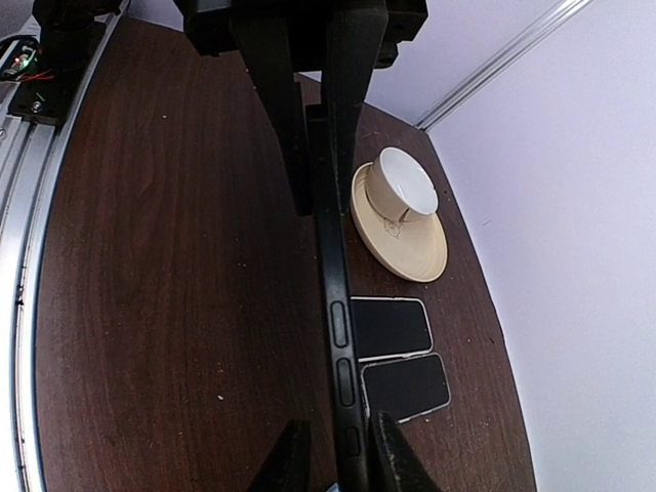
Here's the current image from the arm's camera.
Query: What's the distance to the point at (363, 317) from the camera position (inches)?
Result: 15.4
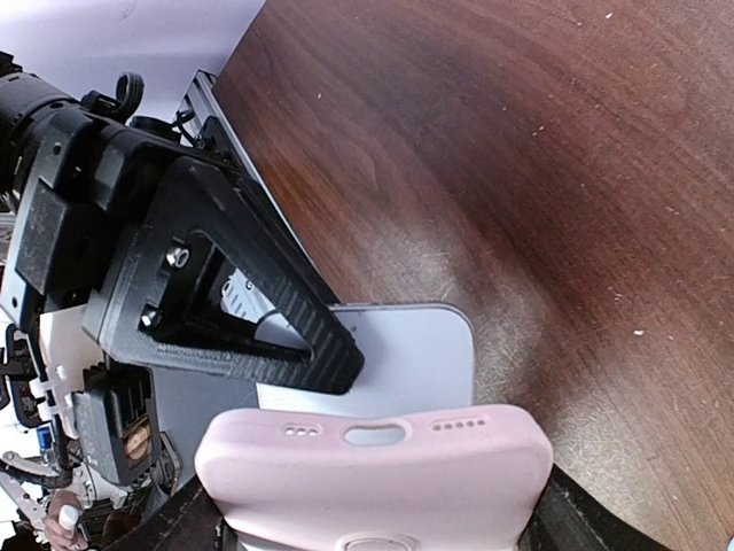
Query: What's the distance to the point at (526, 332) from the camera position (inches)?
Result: 8.6
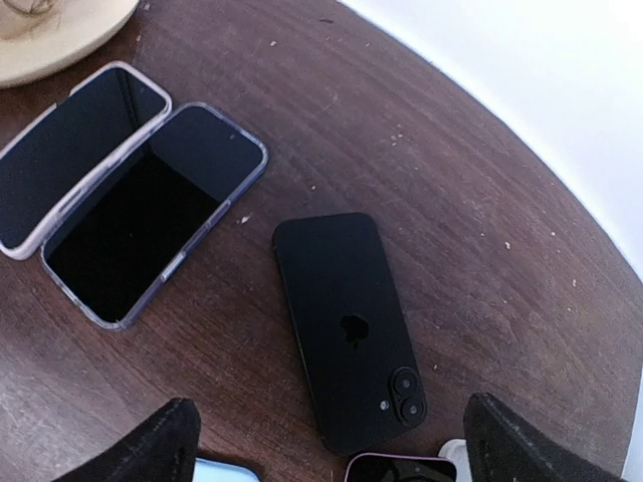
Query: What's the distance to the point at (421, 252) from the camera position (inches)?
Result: 9.5
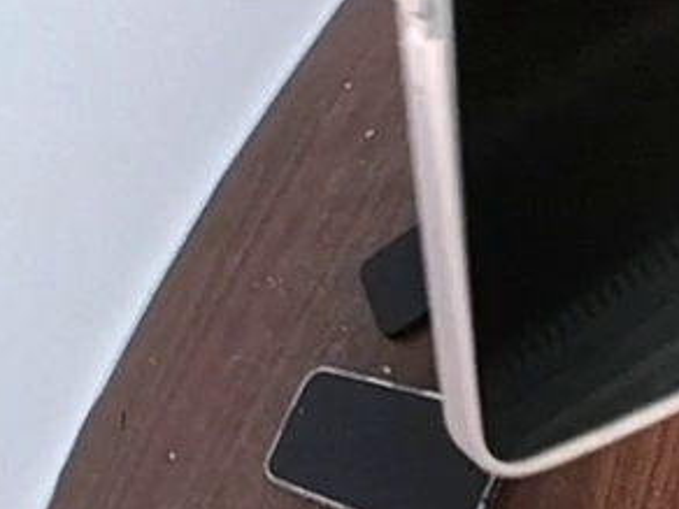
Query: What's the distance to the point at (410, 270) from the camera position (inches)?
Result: 18.9
